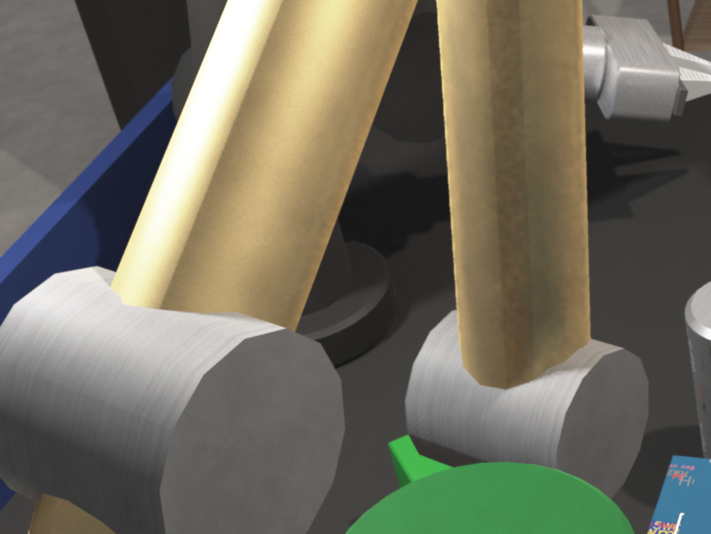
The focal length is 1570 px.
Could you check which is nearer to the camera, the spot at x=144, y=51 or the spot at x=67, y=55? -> The spot at x=144, y=51
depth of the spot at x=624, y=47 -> Around 114.7 cm
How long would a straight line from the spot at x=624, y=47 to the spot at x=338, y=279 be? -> Around 26.9 cm
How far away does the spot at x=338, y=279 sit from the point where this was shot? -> Around 115.1 cm
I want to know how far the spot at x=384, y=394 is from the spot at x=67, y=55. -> Around 242.4 cm
